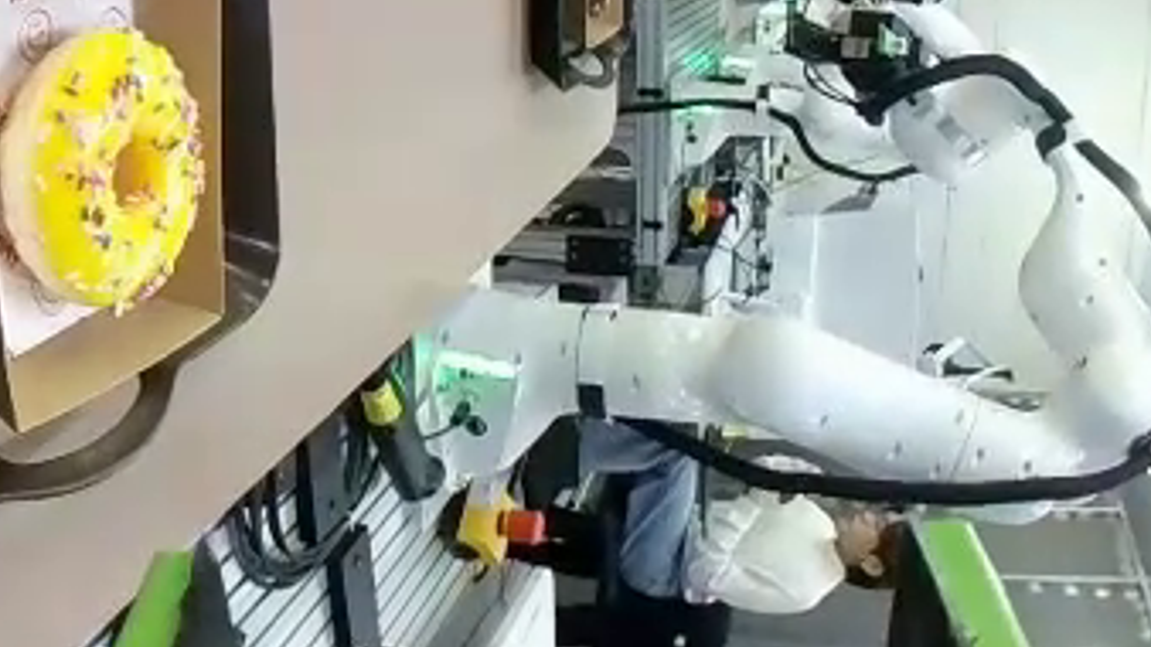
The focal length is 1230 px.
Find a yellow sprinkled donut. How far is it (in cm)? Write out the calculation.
Pixel: (100, 168)
Edges: (93, 32), (108, 307)
Size in pixels = √((108 − 93)² + (307 − 32)²) = 275 px
True size ≈ 9.1 cm
Distance = focal length × true size ÷ size in pixels = 1230 × 9.1 ÷ 275 = 40.7 cm
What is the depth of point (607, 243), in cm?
268.6
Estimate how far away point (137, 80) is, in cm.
40.4
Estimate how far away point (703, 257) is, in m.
2.814
